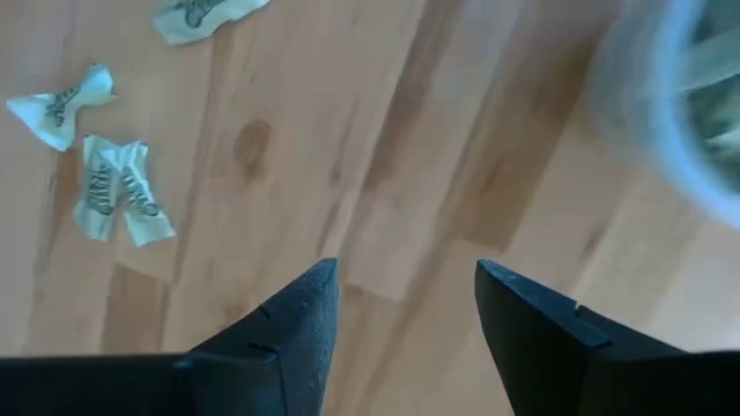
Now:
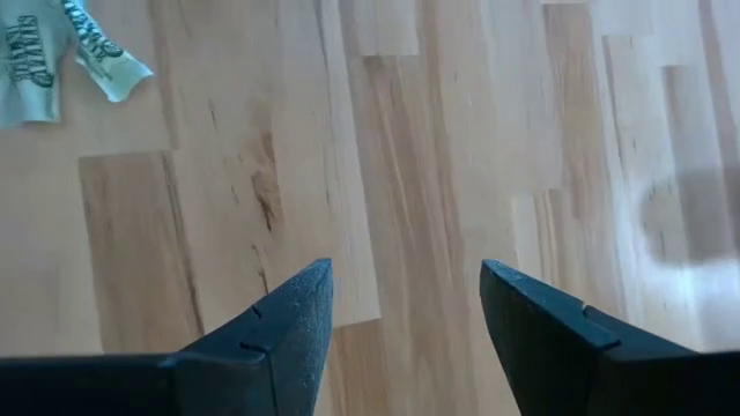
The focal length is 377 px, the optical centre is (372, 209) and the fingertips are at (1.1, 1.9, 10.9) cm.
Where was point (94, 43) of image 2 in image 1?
[139, 205]
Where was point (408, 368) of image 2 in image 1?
out of view
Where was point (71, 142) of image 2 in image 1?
[111, 253]
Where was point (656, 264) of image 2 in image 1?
out of view
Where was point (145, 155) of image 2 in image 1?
[154, 279]
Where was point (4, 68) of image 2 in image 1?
[83, 196]
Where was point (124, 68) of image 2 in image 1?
[157, 223]
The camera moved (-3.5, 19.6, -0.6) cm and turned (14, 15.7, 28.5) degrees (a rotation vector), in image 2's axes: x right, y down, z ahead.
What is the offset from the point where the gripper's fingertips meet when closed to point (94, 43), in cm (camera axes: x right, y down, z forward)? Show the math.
In image 1: (139, 205)
Lens distortion: small
With the camera's turn undone = (139, 205) rotated by (-14, -15.7, -28.5) degrees = (3, 491)
Shift in y = 491 - 43 = 448 px
Pixels from centre = 491 - 209 = 282 px
Depth = (focal length * move down - pixels from centre * move ahead) / shift = (377 * 19.6 - 282 * (-0.6)) / 448 = (7389.2 - (-169.2)) / 448 = 7558.4 / 448 = 16.9 cm
Right of the camera ~ -12.7 cm
Down from the camera ~ -7.5 cm
From the fingertips = (right, down, depth) - fingertips = (-12.7, -7.5, 16.9) - (1.1, 1.9, 10.9) = (-13.8, -9.4, 6.0) cm
If I closed now, would that point be between the fingertips? no
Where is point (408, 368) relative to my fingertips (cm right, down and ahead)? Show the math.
In image 1: out of view, so can't triangulate
Depth by eye ~ 20.7 cm
Right of the camera = (x - centre x) * depth / focal length = (408 - 372) * 20.7 / 377 = 2.0 cm
Down from the camera = (y - centre y) * depth / focal length = (368 - 209) * 20.7 / 377 = 8.7 cm
From the fingertips = (right, down, depth) - fingertips = (2.0, 8.7, 20.7) - (1.1, 1.9, 10.9) = (0.9, 6.8, 9.8) cm
If I closed now, would that point be between the fingertips? no
